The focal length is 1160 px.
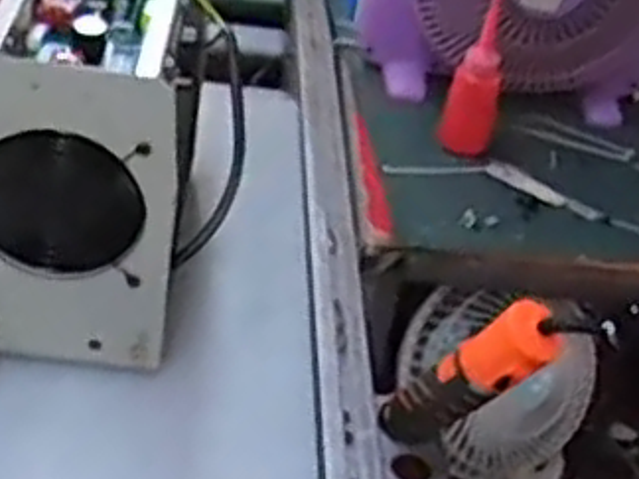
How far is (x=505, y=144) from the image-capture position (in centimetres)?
114.7

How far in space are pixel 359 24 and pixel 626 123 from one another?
11.92 inches

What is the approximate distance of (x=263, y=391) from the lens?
2.830ft

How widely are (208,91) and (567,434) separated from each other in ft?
1.723

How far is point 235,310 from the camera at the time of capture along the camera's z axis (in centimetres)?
92.8

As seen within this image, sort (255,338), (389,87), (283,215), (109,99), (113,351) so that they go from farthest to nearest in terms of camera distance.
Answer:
(389,87) → (283,215) → (255,338) → (113,351) → (109,99)

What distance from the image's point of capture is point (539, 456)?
4.049 feet

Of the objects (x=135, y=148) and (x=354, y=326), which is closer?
(x=135, y=148)

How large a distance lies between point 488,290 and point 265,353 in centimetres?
25.5

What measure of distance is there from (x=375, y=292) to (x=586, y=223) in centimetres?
20.9

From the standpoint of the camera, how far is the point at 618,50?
1184 millimetres

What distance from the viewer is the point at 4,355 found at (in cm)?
82.2

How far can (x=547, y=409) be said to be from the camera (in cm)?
119.5

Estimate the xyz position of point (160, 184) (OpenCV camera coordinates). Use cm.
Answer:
(-10.2, -3.6, 75.0)

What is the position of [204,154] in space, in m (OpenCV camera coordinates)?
(-0.103, -0.076, 1.035)

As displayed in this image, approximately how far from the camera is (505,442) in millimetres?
1130

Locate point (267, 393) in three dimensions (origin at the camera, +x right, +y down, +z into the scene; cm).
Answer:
(-3.8, 11.3, 86.1)

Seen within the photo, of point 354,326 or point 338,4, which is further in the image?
point 338,4

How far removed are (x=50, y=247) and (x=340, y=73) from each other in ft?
1.871

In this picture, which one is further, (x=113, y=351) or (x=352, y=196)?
(x=352, y=196)

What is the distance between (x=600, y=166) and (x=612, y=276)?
0.501ft

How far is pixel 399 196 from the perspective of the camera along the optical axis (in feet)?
3.395

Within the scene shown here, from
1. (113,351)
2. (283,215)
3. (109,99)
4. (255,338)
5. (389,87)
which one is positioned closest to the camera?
(109,99)
